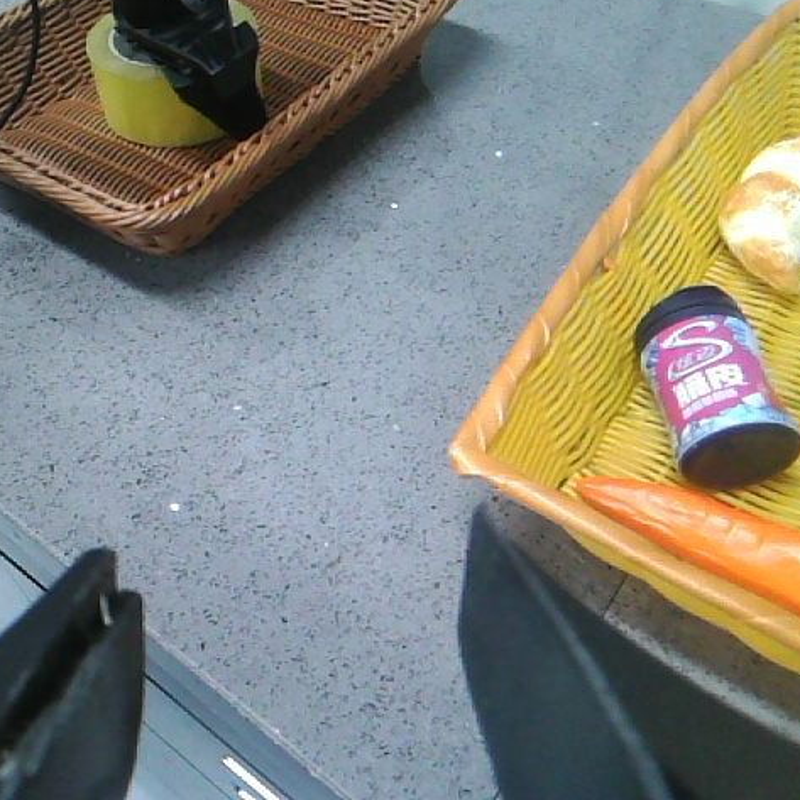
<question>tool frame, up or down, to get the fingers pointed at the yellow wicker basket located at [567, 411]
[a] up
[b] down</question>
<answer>[b]</answer>
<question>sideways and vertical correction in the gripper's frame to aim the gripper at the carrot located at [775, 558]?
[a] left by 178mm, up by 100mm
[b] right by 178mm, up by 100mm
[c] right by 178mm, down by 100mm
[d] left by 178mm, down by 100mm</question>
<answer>[c]</answer>
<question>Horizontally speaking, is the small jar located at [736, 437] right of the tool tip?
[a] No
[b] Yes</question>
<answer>[b]</answer>
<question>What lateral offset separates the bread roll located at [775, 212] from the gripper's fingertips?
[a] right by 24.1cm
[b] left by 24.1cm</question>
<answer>[a]</answer>
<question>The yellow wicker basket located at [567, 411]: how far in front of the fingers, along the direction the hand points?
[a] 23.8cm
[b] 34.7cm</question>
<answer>[a]</answer>
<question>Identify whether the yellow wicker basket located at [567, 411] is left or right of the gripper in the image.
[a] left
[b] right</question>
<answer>[b]</answer>
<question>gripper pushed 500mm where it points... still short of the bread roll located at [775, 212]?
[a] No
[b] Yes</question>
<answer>[a]</answer>
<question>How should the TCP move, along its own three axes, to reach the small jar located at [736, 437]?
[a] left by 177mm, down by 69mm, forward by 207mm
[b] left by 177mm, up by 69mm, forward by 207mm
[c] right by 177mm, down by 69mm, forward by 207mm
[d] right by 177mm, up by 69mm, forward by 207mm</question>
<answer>[c]</answer>
